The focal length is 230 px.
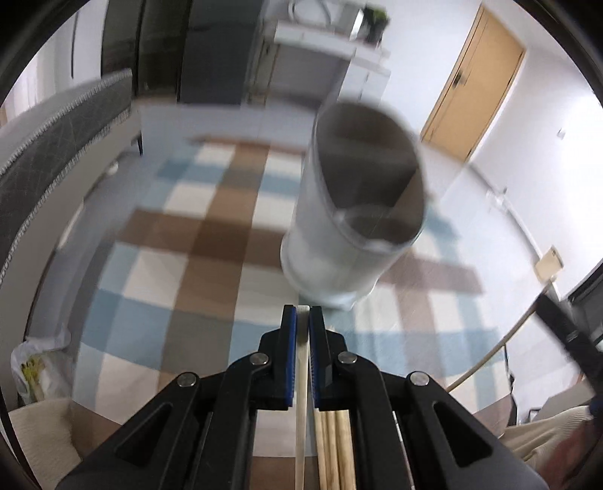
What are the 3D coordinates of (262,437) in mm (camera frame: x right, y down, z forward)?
(-34, 162, 160)

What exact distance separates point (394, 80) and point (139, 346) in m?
2.557

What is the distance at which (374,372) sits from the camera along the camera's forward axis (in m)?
0.068

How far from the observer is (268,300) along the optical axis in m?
0.246

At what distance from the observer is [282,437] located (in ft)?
0.537

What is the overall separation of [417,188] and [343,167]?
73 mm

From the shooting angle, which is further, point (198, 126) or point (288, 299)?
point (198, 126)

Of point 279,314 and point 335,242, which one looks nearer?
point 335,242

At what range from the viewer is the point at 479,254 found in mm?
1066

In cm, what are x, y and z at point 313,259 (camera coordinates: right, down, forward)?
(1.1, 0.2, 21.2)

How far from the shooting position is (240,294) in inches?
9.51

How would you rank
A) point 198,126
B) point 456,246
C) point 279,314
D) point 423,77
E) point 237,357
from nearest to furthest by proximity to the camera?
1. point 237,357
2. point 279,314
3. point 456,246
4. point 198,126
5. point 423,77

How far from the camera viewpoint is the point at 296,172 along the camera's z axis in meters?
0.406

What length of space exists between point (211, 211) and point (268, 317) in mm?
168

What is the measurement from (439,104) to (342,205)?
2.678 m

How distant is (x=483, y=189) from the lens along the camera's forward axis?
1.982m

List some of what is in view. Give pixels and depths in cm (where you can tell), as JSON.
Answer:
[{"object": "plaid tablecloth", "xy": [181, 279], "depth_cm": 23.2}, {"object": "plastic bag", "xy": [34, 362]}, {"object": "pale chopstick", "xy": [302, 377], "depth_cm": 11.7}, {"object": "white cylindrical utensil holder", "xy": [354, 222]}]

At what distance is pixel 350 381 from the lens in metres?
0.069
